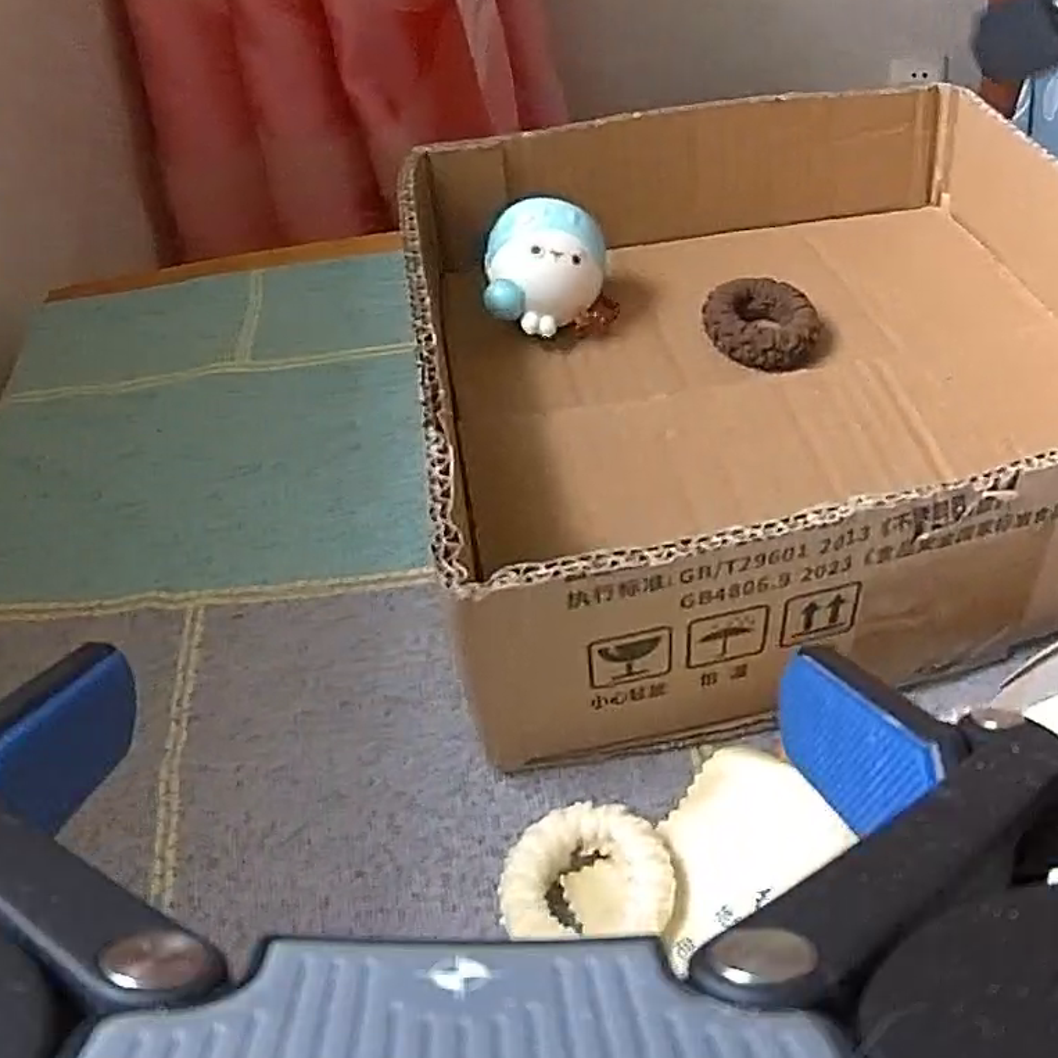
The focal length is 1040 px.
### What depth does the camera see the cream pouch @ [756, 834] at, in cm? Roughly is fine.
22

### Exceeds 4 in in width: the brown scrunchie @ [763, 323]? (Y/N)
N.

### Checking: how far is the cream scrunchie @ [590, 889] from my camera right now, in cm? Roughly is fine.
23

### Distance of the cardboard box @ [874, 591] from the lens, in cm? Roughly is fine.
24

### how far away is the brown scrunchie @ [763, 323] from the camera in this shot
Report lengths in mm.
385

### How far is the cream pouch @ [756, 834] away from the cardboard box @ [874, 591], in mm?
65

